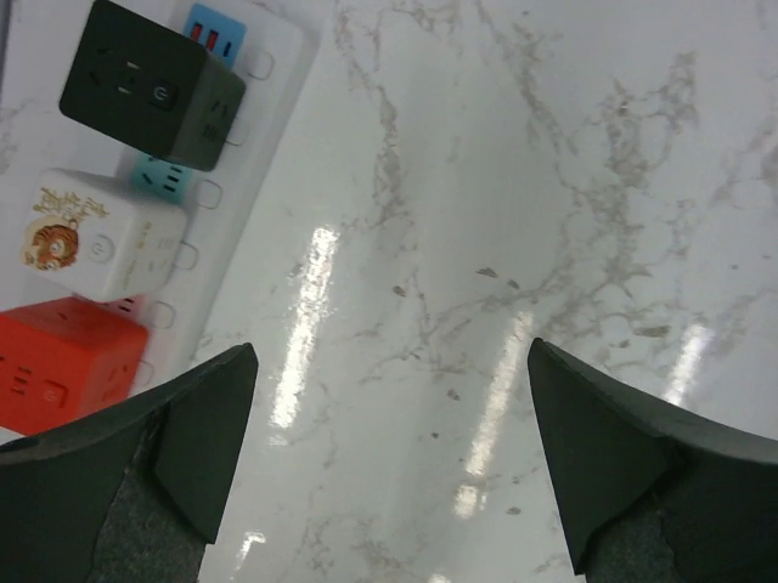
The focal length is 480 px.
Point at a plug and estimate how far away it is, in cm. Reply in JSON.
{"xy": [101, 237], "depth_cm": 23.6}
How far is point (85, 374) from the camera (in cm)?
25.0
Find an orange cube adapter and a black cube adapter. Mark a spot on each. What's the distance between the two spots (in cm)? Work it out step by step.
Orange cube adapter: at (71, 355), depth: about 24.8 cm
Black cube adapter: at (144, 85), depth: about 22.7 cm
Offset across the image: about 14.1 cm
Depth offset = 24.8 - 22.7 = 2.1 cm
Straight-line distance = sqrt(offset across the image^2 + depth offset^2) = sqrt(14.1^2 + 2.1^2) = 14.3 cm
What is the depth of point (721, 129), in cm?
31.5
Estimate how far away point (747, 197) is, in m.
0.32
